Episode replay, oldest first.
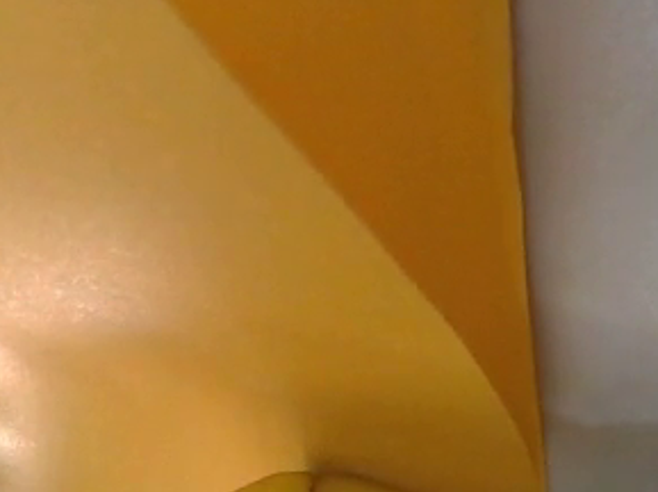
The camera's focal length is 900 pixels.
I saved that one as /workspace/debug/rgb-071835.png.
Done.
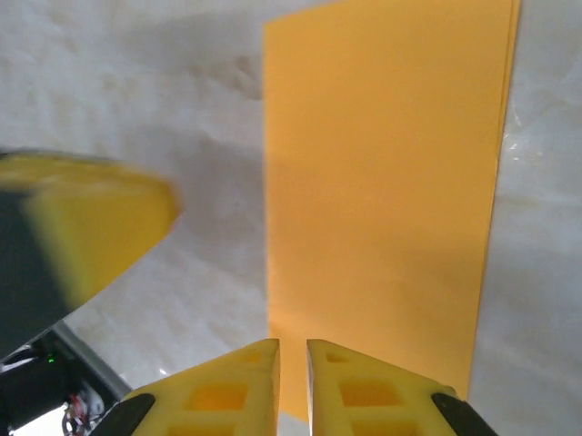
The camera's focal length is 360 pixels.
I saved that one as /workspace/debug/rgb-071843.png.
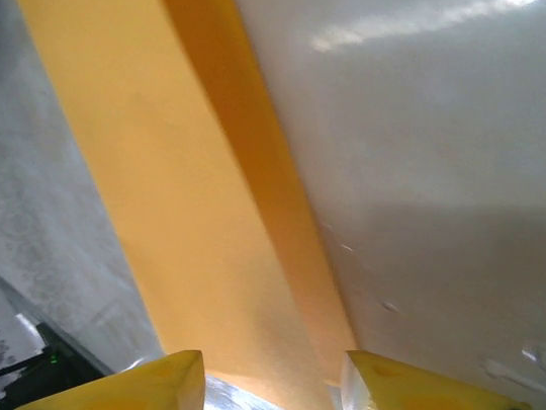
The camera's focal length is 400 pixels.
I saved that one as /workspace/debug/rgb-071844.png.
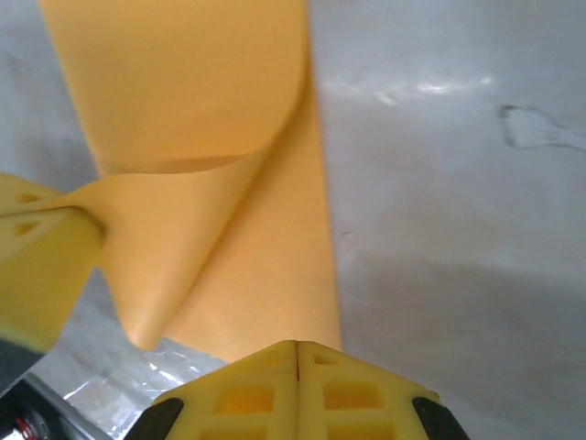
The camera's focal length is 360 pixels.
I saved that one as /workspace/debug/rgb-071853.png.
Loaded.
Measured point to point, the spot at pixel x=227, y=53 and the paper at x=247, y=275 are 64 millimeters apart.
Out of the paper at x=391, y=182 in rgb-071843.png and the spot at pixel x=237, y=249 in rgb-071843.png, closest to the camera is the paper at x=391, y=182 in rgb-071843.png.
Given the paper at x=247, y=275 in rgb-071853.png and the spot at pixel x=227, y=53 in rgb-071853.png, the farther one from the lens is the paper at x=247, y=275 in rgb-071853.png.
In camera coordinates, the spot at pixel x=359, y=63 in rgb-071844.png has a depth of 67 millimeters.
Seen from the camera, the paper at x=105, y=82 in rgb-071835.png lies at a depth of 82 millimeters.
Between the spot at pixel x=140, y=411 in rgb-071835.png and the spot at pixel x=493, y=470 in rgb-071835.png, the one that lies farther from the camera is the spot at pixel x=140, y=411 in rgb-071835.png.
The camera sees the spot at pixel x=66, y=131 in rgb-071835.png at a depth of 88 millimeters.
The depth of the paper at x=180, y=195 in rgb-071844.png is 116 millimeters.
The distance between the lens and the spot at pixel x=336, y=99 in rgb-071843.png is 149 millimeters.
